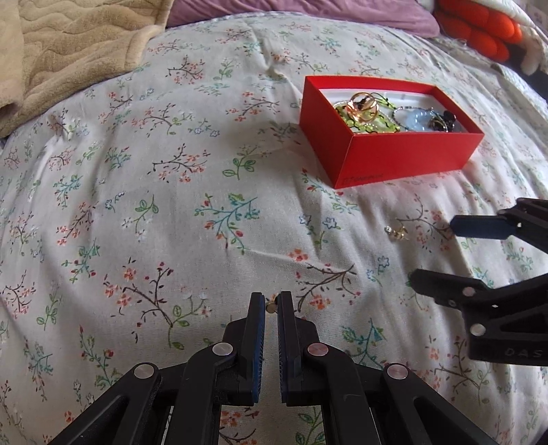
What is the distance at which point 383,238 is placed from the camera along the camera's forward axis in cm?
17.8

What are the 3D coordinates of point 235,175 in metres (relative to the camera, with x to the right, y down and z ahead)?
(-0.032, -0.045, 0.198)

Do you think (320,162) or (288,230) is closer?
(288,230)

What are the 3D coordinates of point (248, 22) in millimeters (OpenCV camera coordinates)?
(-49, -388, 348)

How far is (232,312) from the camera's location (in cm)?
14.4

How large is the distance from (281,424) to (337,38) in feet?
1.652

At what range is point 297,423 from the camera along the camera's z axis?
0.353 ft

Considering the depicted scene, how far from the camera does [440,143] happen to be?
18.2 centimetres

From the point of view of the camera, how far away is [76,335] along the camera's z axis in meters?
0.132

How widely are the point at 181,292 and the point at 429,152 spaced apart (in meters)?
0.232

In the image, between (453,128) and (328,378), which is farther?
(453,128)

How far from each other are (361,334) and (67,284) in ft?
0.745

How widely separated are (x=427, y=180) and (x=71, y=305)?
33.6 centimetres

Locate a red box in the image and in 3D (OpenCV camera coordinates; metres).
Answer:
(403, 155), at (0.108, -0.063, 0.185)

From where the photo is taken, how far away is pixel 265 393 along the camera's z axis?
119mm

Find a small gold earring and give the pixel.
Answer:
[272, 305]

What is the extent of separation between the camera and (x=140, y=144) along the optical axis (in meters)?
0.226

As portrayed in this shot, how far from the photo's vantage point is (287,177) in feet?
0.651

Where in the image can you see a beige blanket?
(68, 45)

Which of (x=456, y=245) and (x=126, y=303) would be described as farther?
(x=456, y=245)
